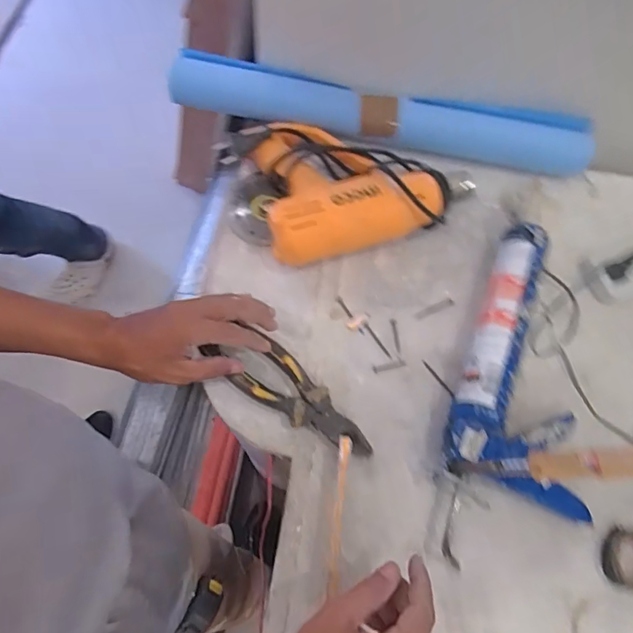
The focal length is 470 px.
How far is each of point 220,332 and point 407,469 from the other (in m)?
0.22

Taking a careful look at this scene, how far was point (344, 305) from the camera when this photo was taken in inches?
20.46

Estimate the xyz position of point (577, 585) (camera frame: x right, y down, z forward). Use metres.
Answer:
(0.237, 0.244, 0.427)

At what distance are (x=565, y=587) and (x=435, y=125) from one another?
498 millimetres

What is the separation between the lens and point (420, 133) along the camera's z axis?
0.57m

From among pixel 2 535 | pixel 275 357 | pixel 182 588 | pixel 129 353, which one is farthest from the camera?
pixel 182 588

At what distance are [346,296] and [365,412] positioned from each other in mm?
128

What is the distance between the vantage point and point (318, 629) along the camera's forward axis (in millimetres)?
320

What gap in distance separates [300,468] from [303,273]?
0.21m

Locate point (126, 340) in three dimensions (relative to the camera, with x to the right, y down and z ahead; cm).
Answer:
(-16.5, 2.1, 41.1)

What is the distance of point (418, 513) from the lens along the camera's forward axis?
17.52 inches

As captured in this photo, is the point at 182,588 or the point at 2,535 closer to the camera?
the point at 2,535

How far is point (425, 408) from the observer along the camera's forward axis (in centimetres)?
48.1

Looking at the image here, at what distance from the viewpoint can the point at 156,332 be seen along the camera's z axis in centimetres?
41.6

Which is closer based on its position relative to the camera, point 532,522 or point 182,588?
point 532,522

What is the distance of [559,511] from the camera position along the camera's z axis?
44.3cm

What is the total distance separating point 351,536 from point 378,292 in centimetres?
24.9

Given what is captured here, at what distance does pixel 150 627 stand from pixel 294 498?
8.07 inches

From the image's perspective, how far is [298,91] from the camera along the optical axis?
0.56 meters

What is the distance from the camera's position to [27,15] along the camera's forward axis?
1.76 m

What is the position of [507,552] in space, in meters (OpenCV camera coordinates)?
(0.176, 0.219, 0.436)

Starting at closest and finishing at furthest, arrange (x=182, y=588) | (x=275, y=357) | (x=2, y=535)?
(x=2, y=535) → (x=275, y=357) → (x=182, y=588)

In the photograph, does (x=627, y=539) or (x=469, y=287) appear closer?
(x=627, y=539)
